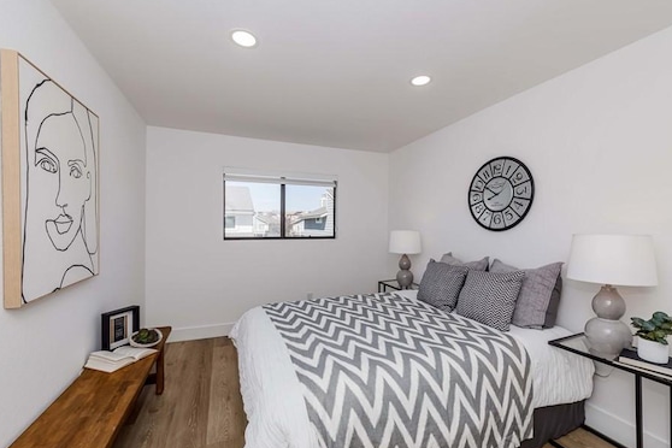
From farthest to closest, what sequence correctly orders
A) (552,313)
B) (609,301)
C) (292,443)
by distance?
(552,313), (609,301), (292,443)

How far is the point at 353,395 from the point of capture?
4.14ft

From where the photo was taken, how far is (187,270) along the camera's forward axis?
10.7 feet

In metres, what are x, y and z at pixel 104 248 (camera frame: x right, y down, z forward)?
(-1.62, 0.17, 1.99)

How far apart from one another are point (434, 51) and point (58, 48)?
2.02 meters

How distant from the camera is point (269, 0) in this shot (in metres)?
1.39

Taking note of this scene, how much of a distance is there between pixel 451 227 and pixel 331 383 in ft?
7.52

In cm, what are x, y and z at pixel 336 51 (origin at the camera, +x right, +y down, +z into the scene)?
(0, -105, 179)

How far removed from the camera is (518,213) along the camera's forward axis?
240 cm

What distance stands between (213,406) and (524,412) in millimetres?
2005

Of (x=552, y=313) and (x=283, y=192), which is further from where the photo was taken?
(x=283, y=192)

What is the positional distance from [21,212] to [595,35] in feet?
9.66

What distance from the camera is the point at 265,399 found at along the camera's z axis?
1240 mm

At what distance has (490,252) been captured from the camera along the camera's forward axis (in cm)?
265

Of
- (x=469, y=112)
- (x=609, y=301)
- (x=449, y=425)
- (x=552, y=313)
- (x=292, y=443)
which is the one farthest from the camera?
(x=469, y=112)

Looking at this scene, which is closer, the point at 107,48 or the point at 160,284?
the point at 107,48

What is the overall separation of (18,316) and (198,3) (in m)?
1.58

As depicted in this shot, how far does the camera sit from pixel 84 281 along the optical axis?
1711mm

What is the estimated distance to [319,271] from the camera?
388 cm

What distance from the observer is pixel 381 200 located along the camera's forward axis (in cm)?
424

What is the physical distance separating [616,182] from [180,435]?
3153 millimetres

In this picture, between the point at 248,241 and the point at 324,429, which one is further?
the point at 248,241

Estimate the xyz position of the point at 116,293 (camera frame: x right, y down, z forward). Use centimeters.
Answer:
(-171, 54, 222)
